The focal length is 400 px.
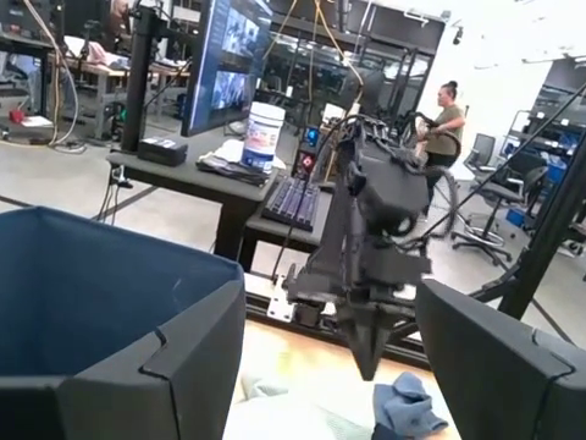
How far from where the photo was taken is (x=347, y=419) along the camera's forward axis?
0.62m

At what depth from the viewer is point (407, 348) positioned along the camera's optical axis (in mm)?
822

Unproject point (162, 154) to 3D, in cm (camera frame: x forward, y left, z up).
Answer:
(113.7, 37.4, 18.8)

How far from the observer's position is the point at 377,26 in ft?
16.66

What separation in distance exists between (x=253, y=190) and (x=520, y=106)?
16.684 feet

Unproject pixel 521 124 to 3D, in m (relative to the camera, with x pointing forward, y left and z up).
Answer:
(5.113, -2.967, 1.241)

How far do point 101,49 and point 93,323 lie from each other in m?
4.79

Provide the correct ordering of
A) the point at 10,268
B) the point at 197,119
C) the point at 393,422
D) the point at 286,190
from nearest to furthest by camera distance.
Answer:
the point at 10,268
the point at 393,422
the point at 197,119
the point at 286,190

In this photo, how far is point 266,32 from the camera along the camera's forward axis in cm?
146.4

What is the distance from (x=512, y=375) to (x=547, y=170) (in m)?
5.37

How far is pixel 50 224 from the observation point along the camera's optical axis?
45.8 cm

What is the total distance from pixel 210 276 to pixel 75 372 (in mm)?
236

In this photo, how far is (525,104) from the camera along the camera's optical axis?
5.01 meters

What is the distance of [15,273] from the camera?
441 millimetres

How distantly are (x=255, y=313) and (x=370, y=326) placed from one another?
426mm

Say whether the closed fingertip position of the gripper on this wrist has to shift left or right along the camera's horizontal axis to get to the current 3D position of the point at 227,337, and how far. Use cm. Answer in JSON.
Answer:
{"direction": "left", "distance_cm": 2.4}

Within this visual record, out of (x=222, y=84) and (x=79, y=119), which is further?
(x=79, y=119)

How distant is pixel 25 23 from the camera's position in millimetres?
3800

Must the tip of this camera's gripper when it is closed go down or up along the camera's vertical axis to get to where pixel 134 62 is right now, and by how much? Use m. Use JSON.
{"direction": "up", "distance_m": 0.452}

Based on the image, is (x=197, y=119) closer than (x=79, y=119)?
Yes

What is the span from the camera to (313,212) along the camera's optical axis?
1.23 meters

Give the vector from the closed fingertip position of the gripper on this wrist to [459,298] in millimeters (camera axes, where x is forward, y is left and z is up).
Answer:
(-19, -29, 2)

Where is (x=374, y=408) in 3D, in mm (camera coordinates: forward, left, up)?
(644, -134, -310)

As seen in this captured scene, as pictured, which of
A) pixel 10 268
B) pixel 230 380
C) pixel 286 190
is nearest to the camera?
pixel 230 380

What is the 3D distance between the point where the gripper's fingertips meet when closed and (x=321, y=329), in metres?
0.73

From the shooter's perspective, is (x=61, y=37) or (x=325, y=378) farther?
(x=61, y=37)
